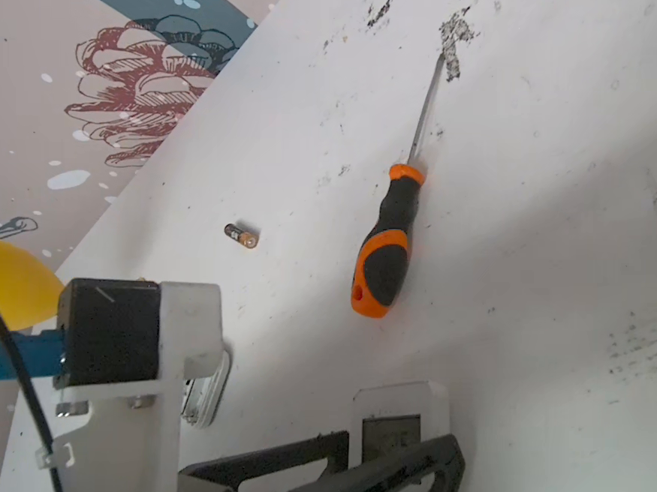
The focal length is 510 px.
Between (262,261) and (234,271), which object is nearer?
(262,261)

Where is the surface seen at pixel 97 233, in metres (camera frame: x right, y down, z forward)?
(-0.308, -0.016, 0.771)

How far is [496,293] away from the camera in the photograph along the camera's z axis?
0.732 ft

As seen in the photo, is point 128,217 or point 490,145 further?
point 128,217

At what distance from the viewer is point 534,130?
9.08 inches

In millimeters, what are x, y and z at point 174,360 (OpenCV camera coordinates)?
(-48, 35, 176)

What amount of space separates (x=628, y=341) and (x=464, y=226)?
0.326 feet

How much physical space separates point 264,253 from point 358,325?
0.129 m

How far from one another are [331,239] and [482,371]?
147 mm

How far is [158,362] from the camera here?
17.5 centimetres

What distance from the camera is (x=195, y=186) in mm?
544

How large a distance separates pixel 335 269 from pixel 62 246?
711 millimetres

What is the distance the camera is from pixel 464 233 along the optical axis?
24.8 centimetres

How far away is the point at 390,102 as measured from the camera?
0.327 m

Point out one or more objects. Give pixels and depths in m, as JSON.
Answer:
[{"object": "orange-and-black screwdriver", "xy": [382, 262], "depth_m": 0.261}, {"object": "batteries", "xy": [242, 236], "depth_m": 0.413}]

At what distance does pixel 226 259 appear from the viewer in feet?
1.465

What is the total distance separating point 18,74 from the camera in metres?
0.642

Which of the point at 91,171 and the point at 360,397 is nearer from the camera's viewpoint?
the point at 360,397
